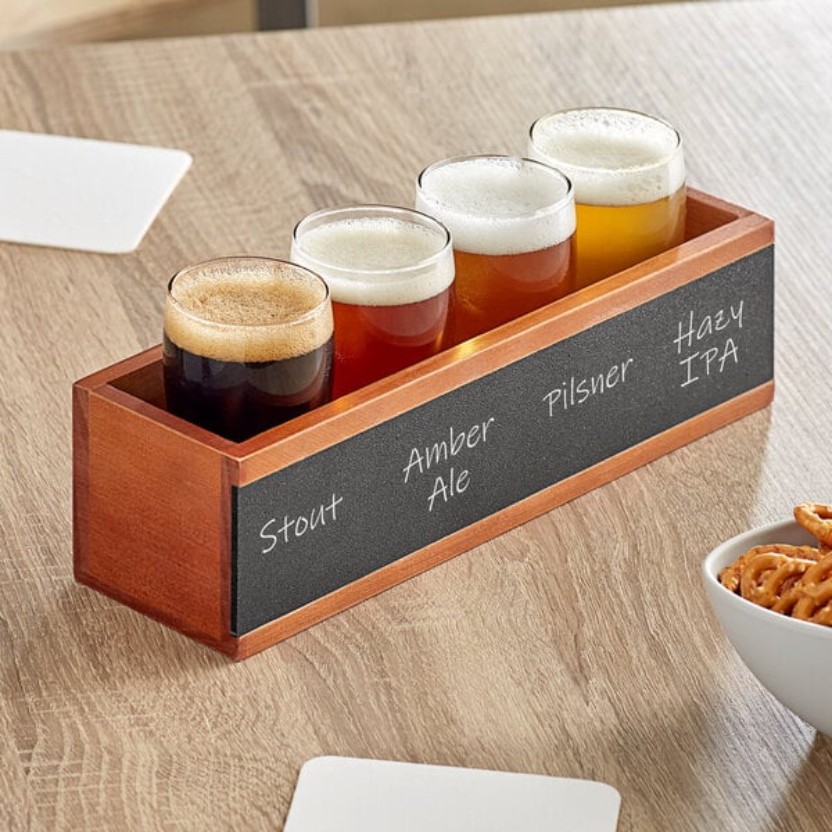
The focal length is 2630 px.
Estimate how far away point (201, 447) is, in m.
0.917
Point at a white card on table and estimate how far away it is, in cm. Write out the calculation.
Pixel: (443, 799)
Endpoints: (296, 793), (617, 804)
Apparent size = sqrt((617 - 296)^2 + (804 - 793)^2) = 321 px
Physical size ≈ 10.8 cm
Depth = focal length * physical size / apparent size = 2630 * 10.8 / 321 = 88.5 cm
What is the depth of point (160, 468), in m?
0.934
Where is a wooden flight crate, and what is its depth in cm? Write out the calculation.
Pixel: (418, 445)
Endpoints: (79, 567), (773, 312)
Apparent size = sqrt((773 - 79)^2 + (567 - 312)^2) = 739 px
Physical size ≈ 27.4 cm
Depth = focal length * physical size / apparent size = 2630 * 27.4 / 739 = 97.5 cm
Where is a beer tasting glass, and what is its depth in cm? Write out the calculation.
Pixel: (379, 286)
Endpoints: (364, 205), (395, 370)
Apparent size = sqrt((395 - 364)^2 + (370 - 205)^2) = 168 px
Physical size ≈ 6.3 cm
Depth = focal length * physical size / apparent size = 2630 * 6.3 / 168 = 98.6 cm
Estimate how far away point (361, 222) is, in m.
1.002
